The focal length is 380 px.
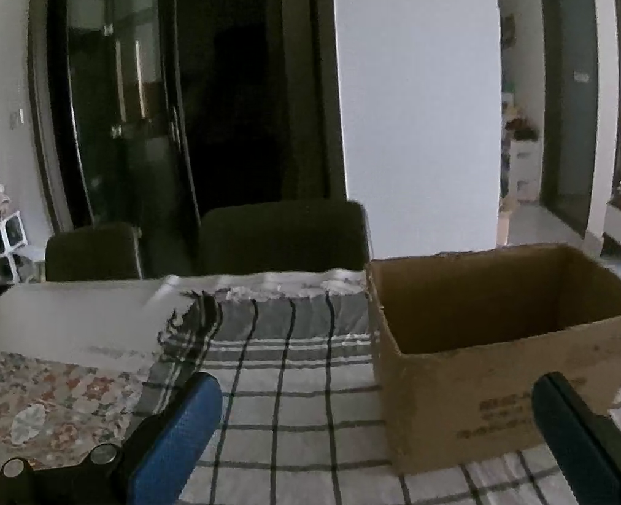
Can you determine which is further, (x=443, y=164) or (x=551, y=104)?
(x=551, y=104)

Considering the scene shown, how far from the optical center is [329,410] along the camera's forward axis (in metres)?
0.383

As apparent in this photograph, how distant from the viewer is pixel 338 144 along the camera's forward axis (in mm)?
1328

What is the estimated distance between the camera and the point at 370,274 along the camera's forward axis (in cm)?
33.5

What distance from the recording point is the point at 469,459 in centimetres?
28.0

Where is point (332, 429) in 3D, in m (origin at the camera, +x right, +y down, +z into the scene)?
(0.018, 0.181, 0.357)

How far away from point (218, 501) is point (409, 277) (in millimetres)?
287

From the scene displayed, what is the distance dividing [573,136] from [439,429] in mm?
3138

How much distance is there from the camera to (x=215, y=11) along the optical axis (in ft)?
4.413

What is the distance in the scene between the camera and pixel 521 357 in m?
0.226

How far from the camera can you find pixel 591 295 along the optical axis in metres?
0.303

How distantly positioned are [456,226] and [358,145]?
1.622 feet

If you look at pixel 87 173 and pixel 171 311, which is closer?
pixel 171 311

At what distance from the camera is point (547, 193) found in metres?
2.963

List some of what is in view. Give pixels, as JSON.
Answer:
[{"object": "floral cloth", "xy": [50, 396]}, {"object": "open brown cardboard box", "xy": [504, 341]}]

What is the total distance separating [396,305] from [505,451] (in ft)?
0.599

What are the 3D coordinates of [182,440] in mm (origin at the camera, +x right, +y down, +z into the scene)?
(-36, 49, 88)

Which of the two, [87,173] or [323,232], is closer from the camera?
[323,232]
